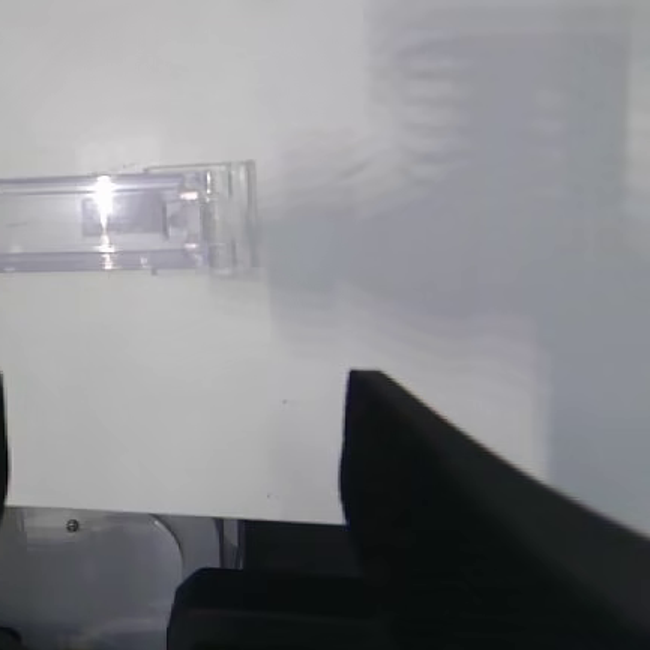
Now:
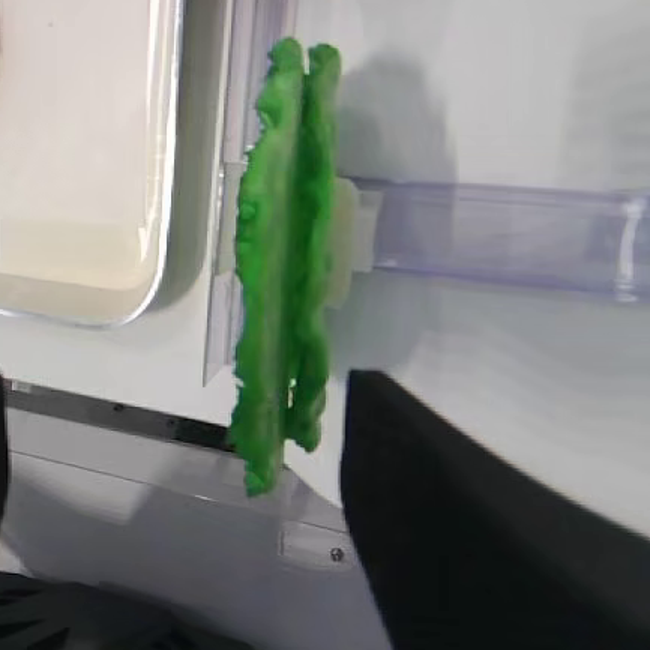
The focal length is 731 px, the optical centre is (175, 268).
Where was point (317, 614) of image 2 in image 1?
[66, 585]
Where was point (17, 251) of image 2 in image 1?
out of view
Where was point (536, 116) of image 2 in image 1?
[19, 112]
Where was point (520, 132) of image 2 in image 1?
[9, 129]
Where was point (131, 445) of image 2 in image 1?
out of view
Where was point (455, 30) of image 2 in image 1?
out of view
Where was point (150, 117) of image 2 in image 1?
out of view
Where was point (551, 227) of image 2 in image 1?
[52, 212]
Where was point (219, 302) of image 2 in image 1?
out of view
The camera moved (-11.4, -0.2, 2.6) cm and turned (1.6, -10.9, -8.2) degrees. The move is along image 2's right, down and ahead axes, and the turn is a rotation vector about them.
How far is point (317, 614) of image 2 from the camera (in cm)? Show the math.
Match in image 1: (66, 585)
Lens distortion: small
With the camera's turn undone = (66, 585) rotated by (-1.6, 10.9, 8.2) degrees = (160, 595)
Shift in x = 160 - 317 = -157 px
Pixels from centre = 160 - 175 = -15 px
Depth = (focal length * move right - pixels from centre * move ahead) / shift = (731 * (-11.4) - (-15) * 2.6) / (-157) = (-8333.4 - (-39)) / (-157) = -8294.4 / (-157) = 52.8 cm
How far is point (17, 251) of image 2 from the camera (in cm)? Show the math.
Match in image 1: out of view, so can't triangulate
Estimated depth: about 31.4 cm
